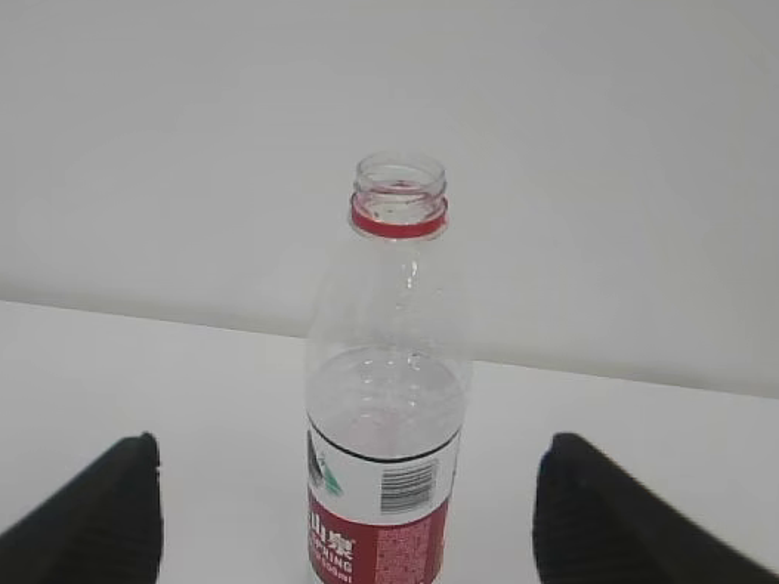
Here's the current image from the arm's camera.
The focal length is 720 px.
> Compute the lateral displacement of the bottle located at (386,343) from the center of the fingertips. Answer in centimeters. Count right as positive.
1.6
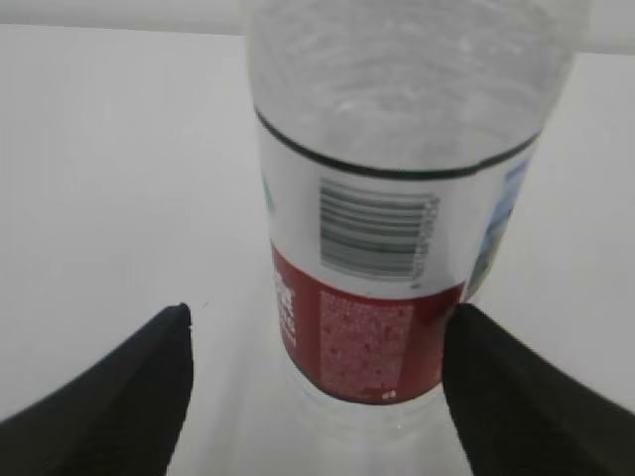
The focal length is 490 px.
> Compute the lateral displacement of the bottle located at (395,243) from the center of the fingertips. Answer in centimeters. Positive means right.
1.6
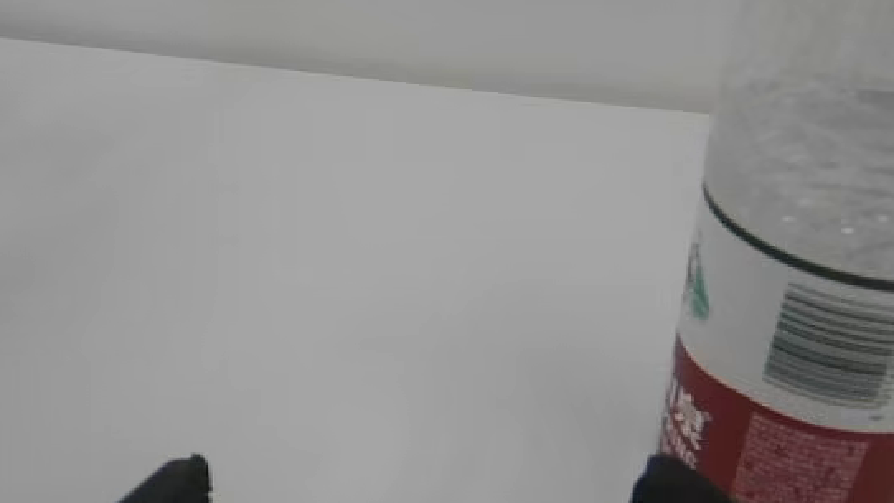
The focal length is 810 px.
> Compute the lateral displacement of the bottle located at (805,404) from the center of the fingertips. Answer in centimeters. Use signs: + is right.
7.8
